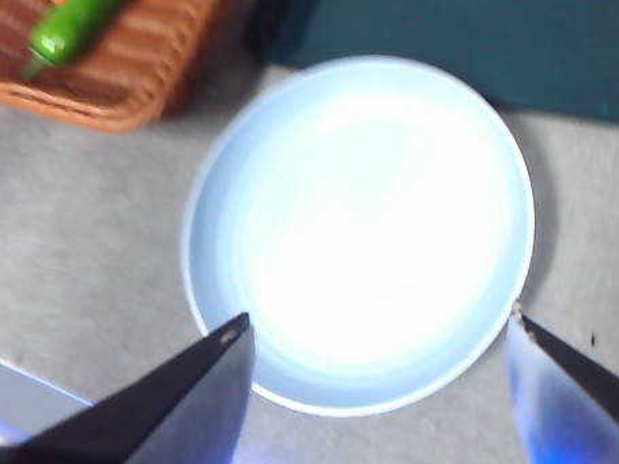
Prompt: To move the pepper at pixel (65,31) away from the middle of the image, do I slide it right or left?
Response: left

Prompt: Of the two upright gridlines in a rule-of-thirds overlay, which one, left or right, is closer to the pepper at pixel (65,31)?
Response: left

